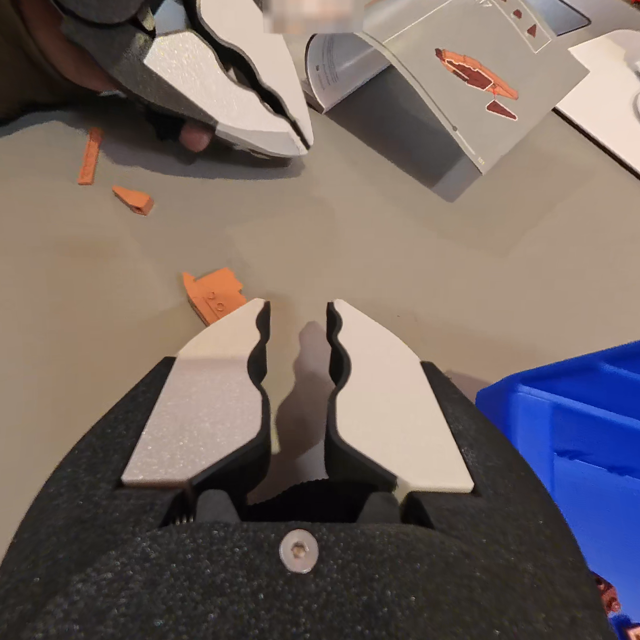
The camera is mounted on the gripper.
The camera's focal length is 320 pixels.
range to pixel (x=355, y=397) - 8 cm.
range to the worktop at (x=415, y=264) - 20 cm.
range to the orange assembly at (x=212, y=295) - 16 cm.
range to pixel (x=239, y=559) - 5 cm.
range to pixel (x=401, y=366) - 9 cm.
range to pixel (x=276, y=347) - 17 cm.
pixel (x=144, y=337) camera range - 16 cm.
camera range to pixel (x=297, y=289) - 19 cm.
